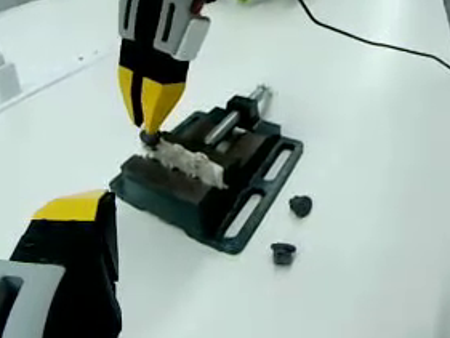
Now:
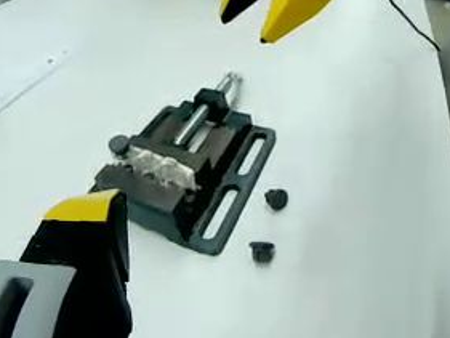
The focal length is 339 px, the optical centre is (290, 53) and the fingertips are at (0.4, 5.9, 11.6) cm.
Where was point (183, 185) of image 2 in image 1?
[209, 182]
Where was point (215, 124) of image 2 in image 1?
[244, 130]
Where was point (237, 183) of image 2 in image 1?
[263, 188]
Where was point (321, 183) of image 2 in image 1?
[345, 194]
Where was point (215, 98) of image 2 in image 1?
[247, 105]
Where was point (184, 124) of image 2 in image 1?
[215, 126]
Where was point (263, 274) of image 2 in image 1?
[283, 275]
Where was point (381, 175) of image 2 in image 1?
[404, 189]
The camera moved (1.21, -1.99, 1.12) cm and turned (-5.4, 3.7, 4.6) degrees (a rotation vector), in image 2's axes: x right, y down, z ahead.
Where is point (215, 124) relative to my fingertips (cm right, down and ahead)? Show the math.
Match in image 1: (244, 130)
Lens distortion: small
With the camera's turn undone = (244, 130) rotated by (5.4, -3.7, -4.6) degrees = (228, 102)
Parallax in y = 102 − 124 = -22 px
Pixels from centre = 102 − 53 = 49 px
Depth = (focal length × move down − pixels from centre × move ahead) / parallax = (339 × (-1.99) − 49 × 1.12) / (-22) = (-674.61 − 54.88) / (-22) = -729.49 / (-22) = 33.2 cm
Right of the camera ≈ -7.6 cm
Down from the camera ≈ 7.2 cm
From the fingertips = (right, down, depth) − fingertips = (-7.6, 7.2, 33.2) − (0.4, 5.9, 11.6) = (-8.0, 1.3, 21.6) cm
Between the fingers? no
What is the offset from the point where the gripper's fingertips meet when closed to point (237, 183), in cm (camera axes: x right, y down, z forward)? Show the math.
Match in image 1: (263, 188)
Lens distortion: small
With the camera's turn undone = (263, 188) rotated by (5.4, -3.7, -4.6) degrees = (251, 155)
Parallax in y = 155 − 183 = -28 px
Pixels from centre = 155 − 53 = 102 px
Depth = (focal length × move down − pixels from centre × move ahead) / parallax = (339 × (-1.99) − 102 × 1.12) / (-28) = (-674.61 − 114.24) / (-28) = -788.85 / (-28) = 28.2 cm
Right of the camera ≈ -4.7 cm
Down from the camera ≈ 11.5 cm
From the fingertips = (right, down, depth) − fingertips = (-4.7, 11.5, 28.2) − (0.4, 5.9, 11.6) = (-5.1, 5.6, 16.6) cm
Between the fingers? no
